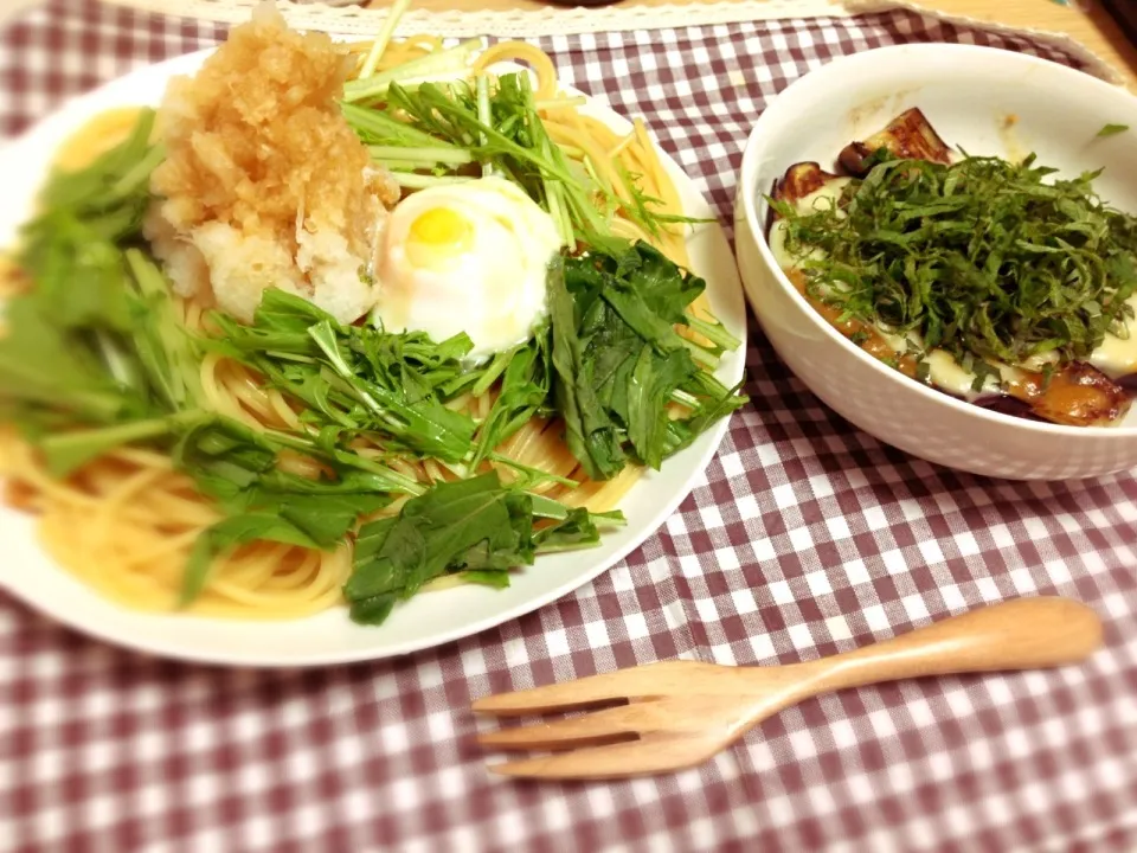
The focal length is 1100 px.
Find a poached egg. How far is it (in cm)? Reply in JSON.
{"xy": [467, 265], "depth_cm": 32.3}
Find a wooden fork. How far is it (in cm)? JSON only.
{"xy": [747, 697], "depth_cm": 29.3}
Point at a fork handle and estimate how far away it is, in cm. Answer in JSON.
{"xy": [971, 645], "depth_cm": 30.6}
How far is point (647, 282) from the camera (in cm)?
33.7
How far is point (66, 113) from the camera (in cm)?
32.7
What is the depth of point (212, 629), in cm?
27.7
